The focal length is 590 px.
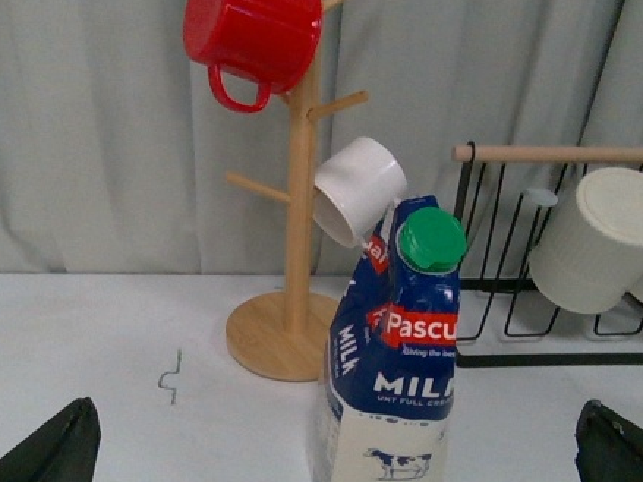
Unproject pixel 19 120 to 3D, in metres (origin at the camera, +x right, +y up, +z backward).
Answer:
(-0.271, 0.108, -0.510)

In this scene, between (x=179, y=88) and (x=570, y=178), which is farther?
(x=570, y=178)

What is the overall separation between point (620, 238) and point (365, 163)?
0.192 metres

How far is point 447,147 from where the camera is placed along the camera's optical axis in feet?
1.854

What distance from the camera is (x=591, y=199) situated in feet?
1.474

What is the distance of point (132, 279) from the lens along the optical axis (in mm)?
618

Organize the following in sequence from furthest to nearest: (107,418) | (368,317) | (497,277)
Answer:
1. (497,277)
2. (107,418)
3. (368,317)

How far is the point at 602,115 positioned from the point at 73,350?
1.731 feet

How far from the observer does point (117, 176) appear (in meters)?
0.541

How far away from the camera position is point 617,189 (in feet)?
1.499

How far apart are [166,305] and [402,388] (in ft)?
1.119

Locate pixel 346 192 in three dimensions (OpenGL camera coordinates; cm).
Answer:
(1.9, 3.7, -46.8)

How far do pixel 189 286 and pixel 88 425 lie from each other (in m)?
0.527

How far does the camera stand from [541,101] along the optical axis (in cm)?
54.4

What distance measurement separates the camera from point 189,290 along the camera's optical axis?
1.977 feet

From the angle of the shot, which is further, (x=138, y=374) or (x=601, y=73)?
(x=601, y=73)

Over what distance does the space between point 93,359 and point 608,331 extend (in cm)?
47.6

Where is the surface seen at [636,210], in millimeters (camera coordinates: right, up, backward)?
(229, 22, -446)

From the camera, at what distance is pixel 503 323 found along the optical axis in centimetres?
57.8

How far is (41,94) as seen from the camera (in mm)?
486

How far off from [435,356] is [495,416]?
21.1cm

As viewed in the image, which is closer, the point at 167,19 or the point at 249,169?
the point at 167,19

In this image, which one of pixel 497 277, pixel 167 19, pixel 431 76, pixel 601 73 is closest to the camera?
pixel 167 19
